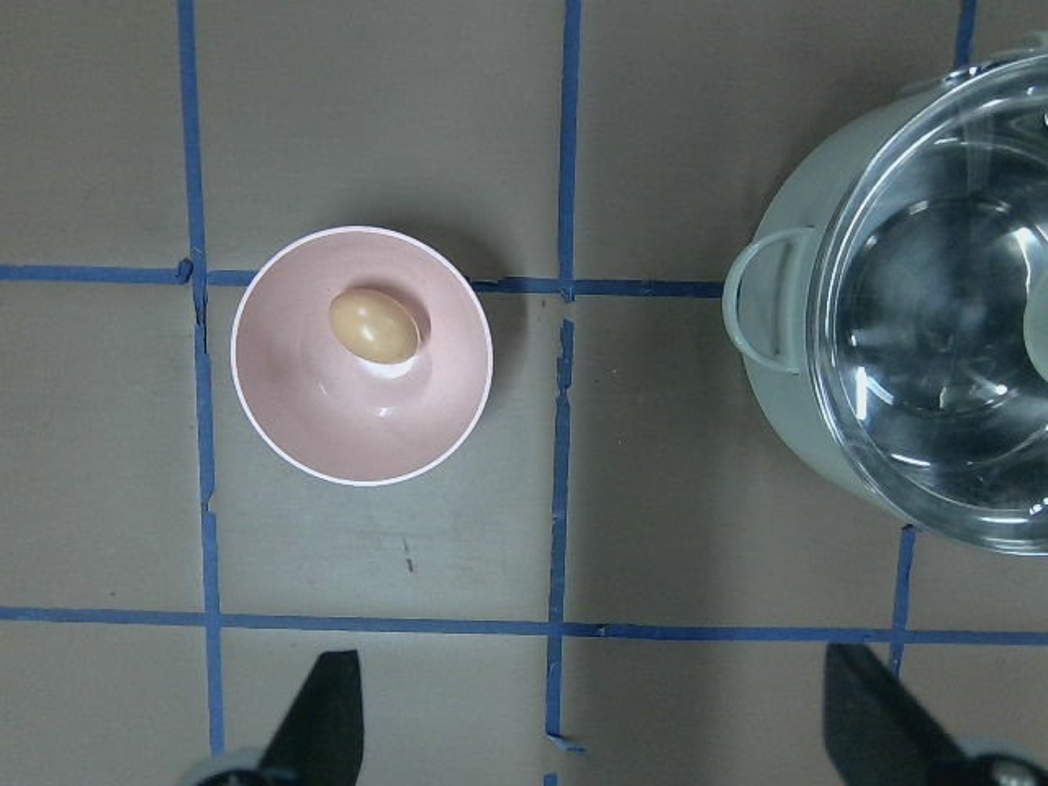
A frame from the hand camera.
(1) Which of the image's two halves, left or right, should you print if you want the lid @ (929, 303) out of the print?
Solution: left
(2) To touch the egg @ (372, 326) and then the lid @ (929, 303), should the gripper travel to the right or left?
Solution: right
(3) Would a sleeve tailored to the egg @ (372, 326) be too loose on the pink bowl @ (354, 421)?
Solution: no
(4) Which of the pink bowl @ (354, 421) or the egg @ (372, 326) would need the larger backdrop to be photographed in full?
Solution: the pink bowl
